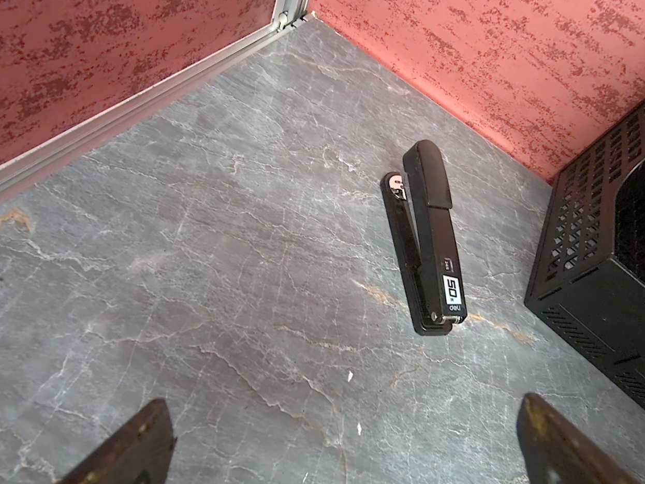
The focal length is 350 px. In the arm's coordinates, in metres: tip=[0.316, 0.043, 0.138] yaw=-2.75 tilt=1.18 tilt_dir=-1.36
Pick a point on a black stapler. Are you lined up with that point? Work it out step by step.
Black stapler: pixel (429, 240)
Where the gripper would land if lowered vertically: (253, 461)
Offset right in the picture ≈ 0.107 m
Offset up in the picture ≈ 0.133 m
Picture right, in the arm's axes = (cos(yaw), sin(yaw)) = (cos(-2.75), sin(-2.75)) = (-0.924, -0.382)
Picture up, in the arm's axes = (-sin(yaw), cos(yaw)) = (0.382, -0.924)
Move = offset right × picture right + offset up × picture up = 0.107 × (-0.924, -0.382) + 0.133 × (0.382, -0.924) = (-0.048, -0.164) m
Target = tip + move = (0.316, 0.043) + (-0.048, -0.164) = (0.268, -0.121) m
Length of the move = √((-0.048)² + (-0.164)²) = 0.171 m
Lined up (within 0.02 m)? 0.171 ≥ 0.02, so no
